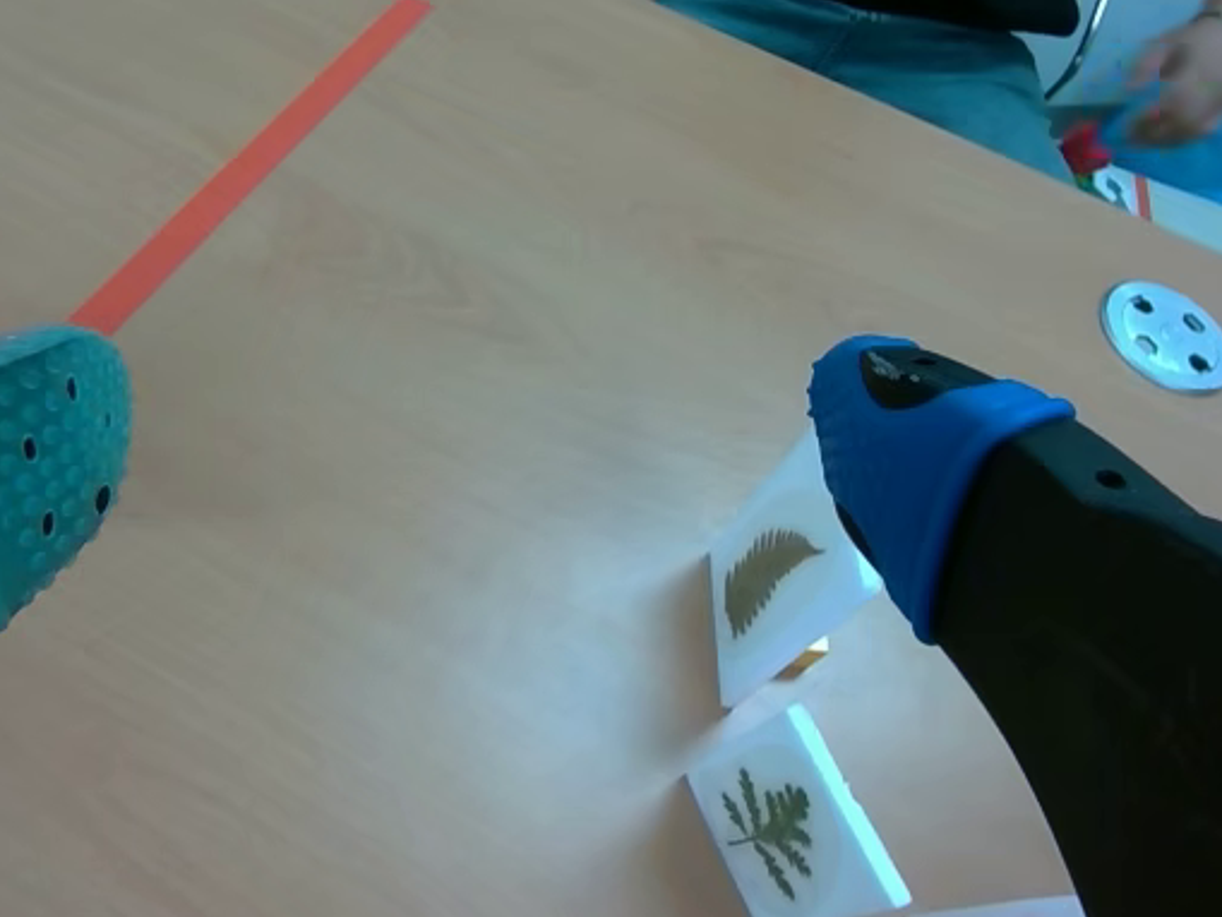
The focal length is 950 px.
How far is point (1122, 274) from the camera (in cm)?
54.8
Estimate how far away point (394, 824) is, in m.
0.31
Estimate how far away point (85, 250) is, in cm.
41.4
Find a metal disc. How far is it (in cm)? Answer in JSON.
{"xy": [1160, 332], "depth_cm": 52.1}
